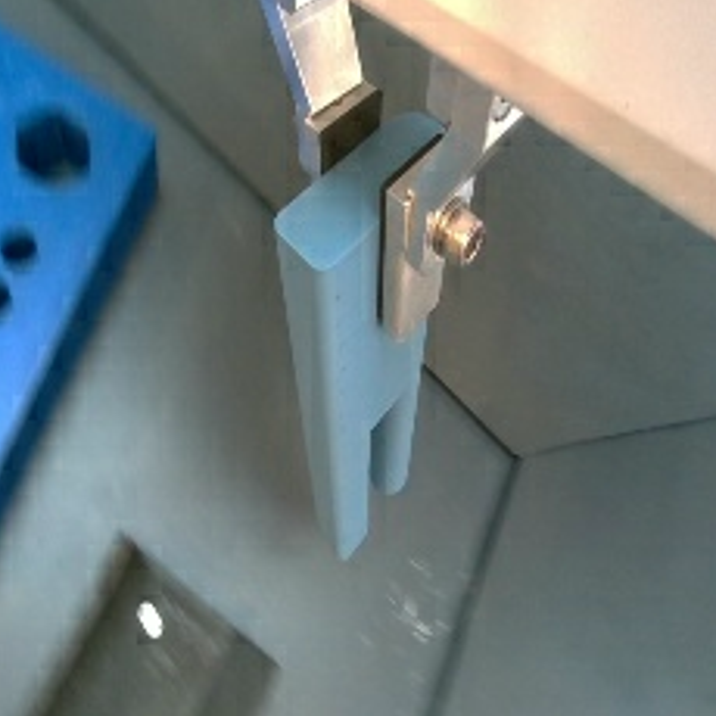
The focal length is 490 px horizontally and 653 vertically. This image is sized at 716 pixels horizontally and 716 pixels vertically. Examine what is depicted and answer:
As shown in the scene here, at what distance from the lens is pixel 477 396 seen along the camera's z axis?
1.328 ft

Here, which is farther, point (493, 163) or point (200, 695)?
point (493, 163)

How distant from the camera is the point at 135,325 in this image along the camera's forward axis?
33.7 centimetres

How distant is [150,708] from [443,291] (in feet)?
0.96

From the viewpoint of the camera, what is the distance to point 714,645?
310 millimetres

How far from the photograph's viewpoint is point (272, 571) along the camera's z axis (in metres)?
0.33

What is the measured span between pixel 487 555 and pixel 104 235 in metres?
0.33

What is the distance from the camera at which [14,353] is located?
0.26 meters

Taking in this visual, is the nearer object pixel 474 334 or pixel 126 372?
pixel 126 372

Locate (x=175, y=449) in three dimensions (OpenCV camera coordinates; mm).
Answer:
(-124, 47, 328)

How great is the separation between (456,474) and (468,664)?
108mm

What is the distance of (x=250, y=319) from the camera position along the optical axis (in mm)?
368

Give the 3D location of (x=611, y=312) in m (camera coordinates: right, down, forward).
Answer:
(0.192, -0.026, 0.369)

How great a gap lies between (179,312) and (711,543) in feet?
1.30

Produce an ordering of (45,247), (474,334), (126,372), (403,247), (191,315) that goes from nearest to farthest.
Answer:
1. (403,247)
2. (45,247)
3. (126,372)
4. (191,315)
5. (474,334)

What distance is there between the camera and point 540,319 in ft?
1.24

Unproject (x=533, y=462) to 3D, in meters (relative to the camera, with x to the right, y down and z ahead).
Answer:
(0.149, 0.066, 0.410)

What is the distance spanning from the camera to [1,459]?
0.25 metres

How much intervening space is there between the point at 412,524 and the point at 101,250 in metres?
0.26

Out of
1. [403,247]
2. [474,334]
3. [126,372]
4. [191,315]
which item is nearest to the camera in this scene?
[403,247]

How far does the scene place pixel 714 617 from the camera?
0.32 m

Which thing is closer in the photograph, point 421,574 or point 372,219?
point 372,219

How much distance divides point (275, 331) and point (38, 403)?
0.16 m
